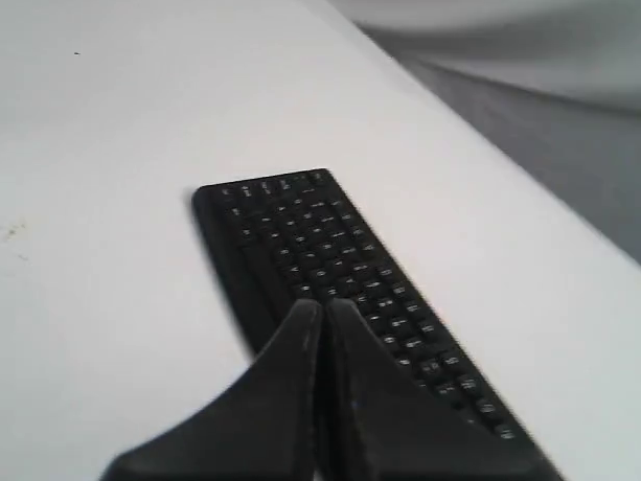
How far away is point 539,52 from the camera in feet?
3.15

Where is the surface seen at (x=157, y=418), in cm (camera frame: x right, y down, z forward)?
(-10.1, 11.0, 32.5)

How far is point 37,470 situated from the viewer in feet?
0.95

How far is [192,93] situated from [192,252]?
0.786 feet

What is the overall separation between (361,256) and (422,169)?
203 millimetres

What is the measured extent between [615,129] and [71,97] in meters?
0.87

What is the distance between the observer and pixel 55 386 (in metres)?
0.32

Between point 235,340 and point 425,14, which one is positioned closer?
point 235,340

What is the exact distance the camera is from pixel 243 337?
0.38 meters

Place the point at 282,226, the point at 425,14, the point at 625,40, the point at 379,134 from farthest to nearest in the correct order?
the point at 425,14
the point at 625,40
the point at 379,134
the point at 282,226

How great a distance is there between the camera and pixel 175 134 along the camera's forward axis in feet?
1.71

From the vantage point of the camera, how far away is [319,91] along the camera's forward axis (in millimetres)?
658

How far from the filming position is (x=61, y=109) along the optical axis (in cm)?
50.0

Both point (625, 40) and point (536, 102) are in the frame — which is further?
point (536, 102)

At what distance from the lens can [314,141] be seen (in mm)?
578

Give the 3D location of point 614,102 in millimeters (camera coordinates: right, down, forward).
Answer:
(511, -240, 901)

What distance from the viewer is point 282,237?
432 millimetres

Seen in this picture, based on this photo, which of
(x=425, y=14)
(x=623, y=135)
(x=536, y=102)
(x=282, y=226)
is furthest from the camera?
(x=425, y=14)

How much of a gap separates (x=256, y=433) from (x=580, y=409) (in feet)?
1.38

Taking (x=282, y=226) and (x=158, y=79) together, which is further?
(x=158, y=79)

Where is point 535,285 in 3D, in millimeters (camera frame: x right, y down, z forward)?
(207, 44, 504)

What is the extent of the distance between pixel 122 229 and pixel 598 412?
404 mm

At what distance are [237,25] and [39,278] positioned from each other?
495mm
